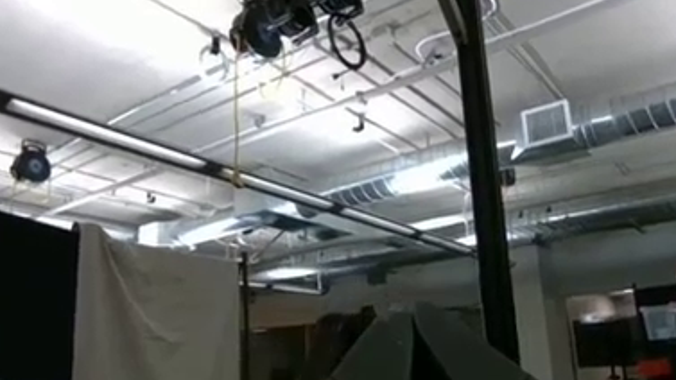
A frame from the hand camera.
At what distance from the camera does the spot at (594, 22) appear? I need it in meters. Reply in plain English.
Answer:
Roughly 3.30 m.
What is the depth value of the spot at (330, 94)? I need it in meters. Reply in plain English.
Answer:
Somewhere near 3.77 m.
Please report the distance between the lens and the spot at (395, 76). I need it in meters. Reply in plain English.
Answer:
Its depth is about 3.65 m.
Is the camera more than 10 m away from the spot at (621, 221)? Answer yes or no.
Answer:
no
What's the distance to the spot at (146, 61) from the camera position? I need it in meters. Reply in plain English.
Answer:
3.39 m or so.
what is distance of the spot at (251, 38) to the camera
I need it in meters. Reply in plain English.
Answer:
That's 3.12 m.
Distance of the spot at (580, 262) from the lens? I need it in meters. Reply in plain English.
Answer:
Approximately 4.89 m.
